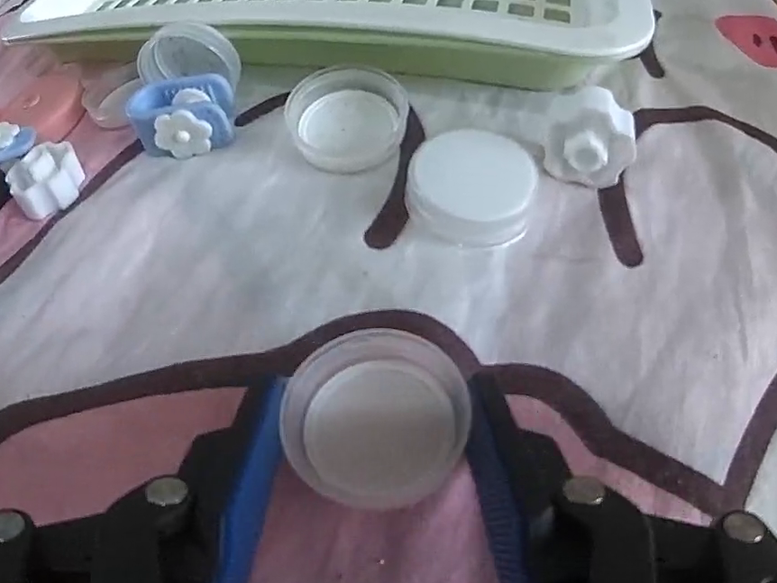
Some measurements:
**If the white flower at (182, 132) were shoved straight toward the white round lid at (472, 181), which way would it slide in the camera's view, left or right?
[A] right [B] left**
A

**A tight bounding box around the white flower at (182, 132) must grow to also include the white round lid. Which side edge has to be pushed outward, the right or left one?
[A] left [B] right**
B

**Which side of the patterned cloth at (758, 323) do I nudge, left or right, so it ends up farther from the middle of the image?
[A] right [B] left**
B

